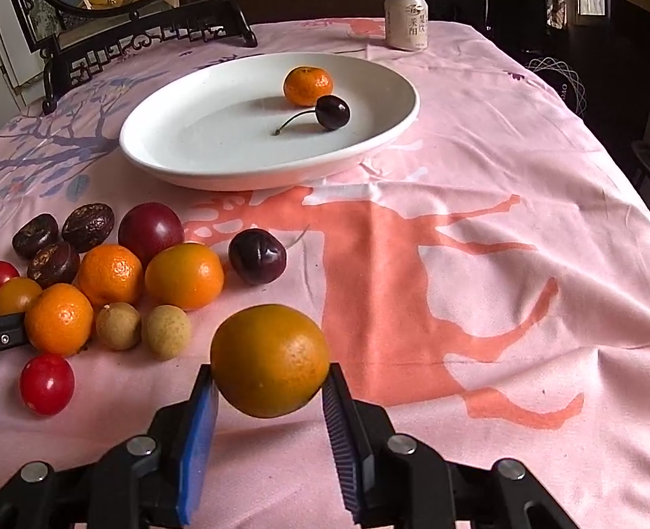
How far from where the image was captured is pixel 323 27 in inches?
23.79

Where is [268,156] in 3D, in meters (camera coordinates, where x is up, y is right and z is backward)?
(0.081, -0.041, -0.272)

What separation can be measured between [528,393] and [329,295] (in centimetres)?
10.8

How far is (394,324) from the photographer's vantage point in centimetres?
17.5

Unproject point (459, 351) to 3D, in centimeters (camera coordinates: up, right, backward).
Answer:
(-3.9, 6.3, -16.3)

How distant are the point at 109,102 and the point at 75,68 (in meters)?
0.212

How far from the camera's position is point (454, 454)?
12.6 centimetres

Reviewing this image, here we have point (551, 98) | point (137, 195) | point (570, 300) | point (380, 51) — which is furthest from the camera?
point (380, 51)

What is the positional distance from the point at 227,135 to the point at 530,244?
0.821 ft

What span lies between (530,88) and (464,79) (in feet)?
0.279

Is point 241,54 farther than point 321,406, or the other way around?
point 241,54

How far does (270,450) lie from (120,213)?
0.689 ft

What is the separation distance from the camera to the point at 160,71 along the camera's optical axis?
486mm

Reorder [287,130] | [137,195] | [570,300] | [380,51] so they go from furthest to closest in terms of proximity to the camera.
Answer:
[380,51]
[287,130]
[137,195]
[570,300]

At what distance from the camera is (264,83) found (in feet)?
1.201

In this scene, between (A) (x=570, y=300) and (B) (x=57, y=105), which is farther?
(B) (x=57, y=105)

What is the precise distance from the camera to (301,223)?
0.749ft

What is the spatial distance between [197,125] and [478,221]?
0.258 meters

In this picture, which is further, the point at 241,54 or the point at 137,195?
the point at 241,54

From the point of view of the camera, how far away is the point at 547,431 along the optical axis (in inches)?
5.08

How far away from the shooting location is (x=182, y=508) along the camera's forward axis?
0.056 metres

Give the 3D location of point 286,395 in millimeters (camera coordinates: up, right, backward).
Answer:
(-36, -10, -98)

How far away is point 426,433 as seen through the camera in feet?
0.422
